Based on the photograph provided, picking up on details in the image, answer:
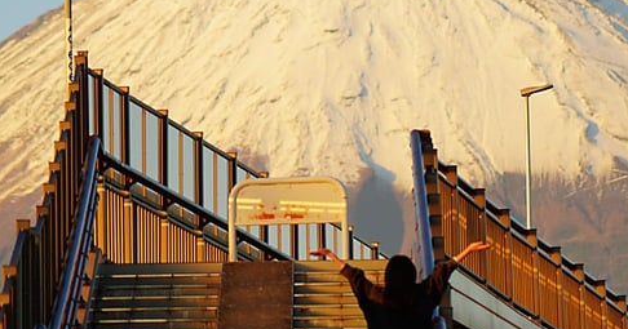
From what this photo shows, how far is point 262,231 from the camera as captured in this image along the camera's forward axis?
37537 mm

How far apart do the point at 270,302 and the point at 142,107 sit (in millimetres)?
9104

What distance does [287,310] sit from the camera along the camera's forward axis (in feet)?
72.9

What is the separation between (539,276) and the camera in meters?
31.0

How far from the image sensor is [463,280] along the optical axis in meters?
25.3

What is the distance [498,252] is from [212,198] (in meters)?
7.19

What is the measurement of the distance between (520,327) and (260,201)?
3.95 metres

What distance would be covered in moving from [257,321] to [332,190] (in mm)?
3682

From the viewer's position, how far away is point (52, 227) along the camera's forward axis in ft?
70.4

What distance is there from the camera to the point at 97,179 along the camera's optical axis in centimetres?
2654

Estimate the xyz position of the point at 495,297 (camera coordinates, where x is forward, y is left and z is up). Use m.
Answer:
(27.45, -1.83, -1.34)

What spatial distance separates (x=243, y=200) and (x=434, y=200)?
2405mm

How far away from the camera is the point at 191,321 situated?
22.4 m

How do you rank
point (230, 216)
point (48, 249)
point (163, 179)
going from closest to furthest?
point (48, 249) < point (230, 216) < point (163, 179)

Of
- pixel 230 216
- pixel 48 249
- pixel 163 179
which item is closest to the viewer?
pixel 48 249

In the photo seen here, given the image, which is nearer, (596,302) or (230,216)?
(230,216)

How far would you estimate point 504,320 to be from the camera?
27638 mm

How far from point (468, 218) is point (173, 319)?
231 inches

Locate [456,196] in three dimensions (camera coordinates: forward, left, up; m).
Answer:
(26.70, -1.40, -0.32)

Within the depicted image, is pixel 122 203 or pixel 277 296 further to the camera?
pixel 122 203

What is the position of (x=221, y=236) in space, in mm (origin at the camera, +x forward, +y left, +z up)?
(34257, 1160, -908)

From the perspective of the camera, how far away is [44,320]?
20.5 meters
